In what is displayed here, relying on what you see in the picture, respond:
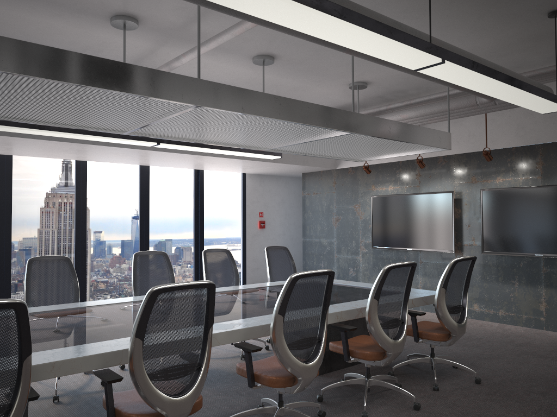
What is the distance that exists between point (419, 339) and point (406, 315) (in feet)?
2.37

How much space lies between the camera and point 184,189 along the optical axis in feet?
31.3

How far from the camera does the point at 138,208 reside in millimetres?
8928

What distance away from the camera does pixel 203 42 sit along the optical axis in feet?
15.0

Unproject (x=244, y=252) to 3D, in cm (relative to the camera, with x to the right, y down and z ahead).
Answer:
(-73, 94, 1035)

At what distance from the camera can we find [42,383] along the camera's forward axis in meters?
4.45

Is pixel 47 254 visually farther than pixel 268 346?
Yes

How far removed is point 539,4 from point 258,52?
2.72 m

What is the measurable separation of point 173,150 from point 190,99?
404 cm

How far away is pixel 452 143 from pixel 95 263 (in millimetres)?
6307

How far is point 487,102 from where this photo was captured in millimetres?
5353

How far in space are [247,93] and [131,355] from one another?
208 cm

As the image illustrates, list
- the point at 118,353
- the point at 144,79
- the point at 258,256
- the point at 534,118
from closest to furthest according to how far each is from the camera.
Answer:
the point at 118,353 → the point at 144,79 → the point at 534,118 → the point at 258,256

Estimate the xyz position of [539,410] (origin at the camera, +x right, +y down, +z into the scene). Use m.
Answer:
(2.03, 1.57, 3.75)

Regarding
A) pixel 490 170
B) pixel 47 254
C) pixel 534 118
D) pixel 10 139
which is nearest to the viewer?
pixel 10 139

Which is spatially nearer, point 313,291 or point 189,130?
point 313,291

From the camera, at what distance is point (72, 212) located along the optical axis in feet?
26.8

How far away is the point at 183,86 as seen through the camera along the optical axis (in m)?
3.30

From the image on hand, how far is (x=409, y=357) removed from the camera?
4923mm

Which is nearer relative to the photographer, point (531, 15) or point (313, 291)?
point (313, 291)

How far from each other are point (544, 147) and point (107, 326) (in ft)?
19.7

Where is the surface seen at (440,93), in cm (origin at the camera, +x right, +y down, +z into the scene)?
(213, -151, 632)

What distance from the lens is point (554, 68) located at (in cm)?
526
